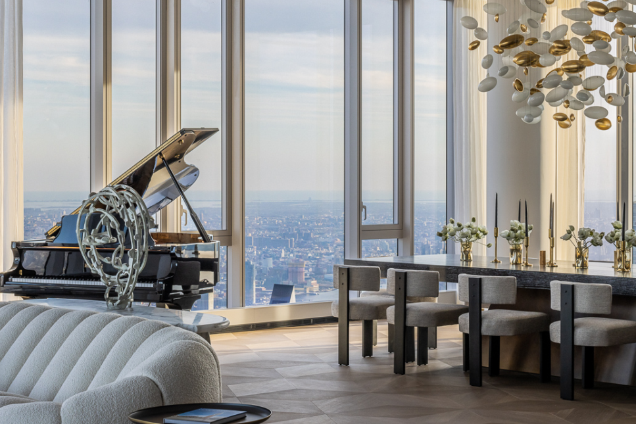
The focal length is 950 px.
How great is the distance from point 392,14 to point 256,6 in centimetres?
178

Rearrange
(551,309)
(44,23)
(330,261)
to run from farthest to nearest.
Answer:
(330,261)
(44,23)
(551,309)

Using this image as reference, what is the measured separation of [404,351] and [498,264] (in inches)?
45.7

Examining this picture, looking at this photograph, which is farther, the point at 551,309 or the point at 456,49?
the point at 456,49

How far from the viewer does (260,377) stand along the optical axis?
7310mm

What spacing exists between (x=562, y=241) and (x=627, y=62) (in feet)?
15.0

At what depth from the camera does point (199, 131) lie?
312 inches

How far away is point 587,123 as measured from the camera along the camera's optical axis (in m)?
11.0

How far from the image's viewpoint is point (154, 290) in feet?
24.4

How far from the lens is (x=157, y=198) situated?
8147 millimetres

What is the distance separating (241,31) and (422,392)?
486 cm

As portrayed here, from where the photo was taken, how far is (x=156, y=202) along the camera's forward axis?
323 inches

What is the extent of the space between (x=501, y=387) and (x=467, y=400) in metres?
0.55

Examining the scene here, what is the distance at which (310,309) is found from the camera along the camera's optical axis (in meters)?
10.6

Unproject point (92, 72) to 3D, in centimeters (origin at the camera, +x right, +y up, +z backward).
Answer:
(-217, 134, -929)

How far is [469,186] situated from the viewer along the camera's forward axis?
1140 cm

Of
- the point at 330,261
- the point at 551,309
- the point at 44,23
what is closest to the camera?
the point at 551,309

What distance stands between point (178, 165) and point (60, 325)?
3590 millimetres

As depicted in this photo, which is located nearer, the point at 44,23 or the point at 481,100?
the point at 44,23

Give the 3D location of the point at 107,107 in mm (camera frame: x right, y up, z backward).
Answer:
(-2028, 1010, -9313)

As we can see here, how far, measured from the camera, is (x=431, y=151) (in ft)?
37.4

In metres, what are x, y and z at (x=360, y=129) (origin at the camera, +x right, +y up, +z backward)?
(0.48, 0.95, -10.80)

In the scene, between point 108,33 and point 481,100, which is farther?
point 481,100
